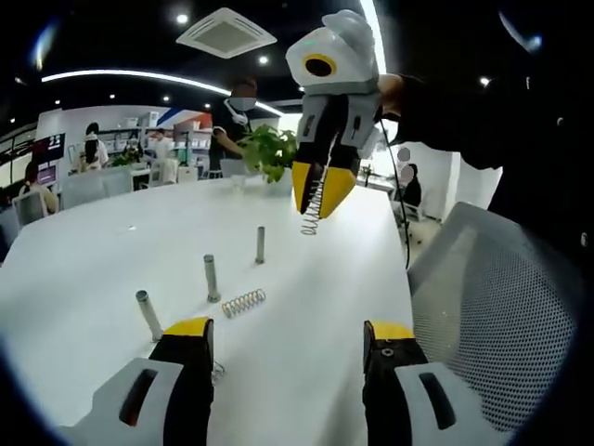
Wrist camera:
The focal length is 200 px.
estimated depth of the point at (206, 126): 401.6 cm.
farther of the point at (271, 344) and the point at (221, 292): The point at (221, 292).
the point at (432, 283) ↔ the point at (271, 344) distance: 25.0 cm.
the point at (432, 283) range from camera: 24.2 cm.
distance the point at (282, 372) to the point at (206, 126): 515.7 cm.
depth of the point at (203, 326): 9.1 cm.
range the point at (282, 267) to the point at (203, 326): 21.4 cm.
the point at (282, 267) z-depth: 30.2 cm.
